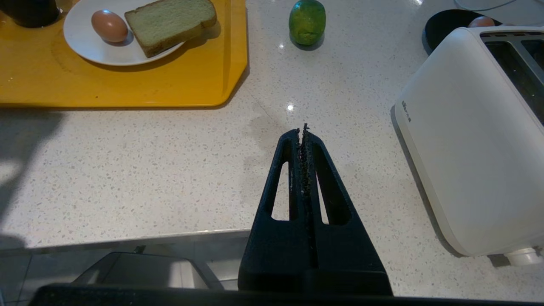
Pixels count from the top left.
the white toaster near (x=476, y=135) z-depth (centimeters) ... 27
distance from camera to the point at (x=489, y=173) (centimeters) ... 26
the point at (x=36, y=80) range from camera (centimeters) ... 40
the point at (x=82, y=64) distance from lens (centimeters) ... 42
depth of the point at (x=335, y=133) (centimeters) ... 38
the point at (x=144, y=30) camera depth (centimeters) ... 42
depth at the point at (x=127, y=136) (centimeters) ... 36
real distance the white toaster near (x=476, y=135) to the point at (x=489, y=173) (centimeters) ... 4
